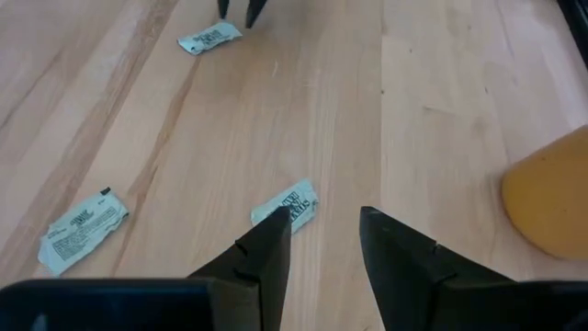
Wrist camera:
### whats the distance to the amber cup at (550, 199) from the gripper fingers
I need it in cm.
Distance is 23.0 centimetres.

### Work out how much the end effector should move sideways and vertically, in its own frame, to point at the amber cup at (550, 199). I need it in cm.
Shift 19.2 centimetres right and 5.0 centimetres down.

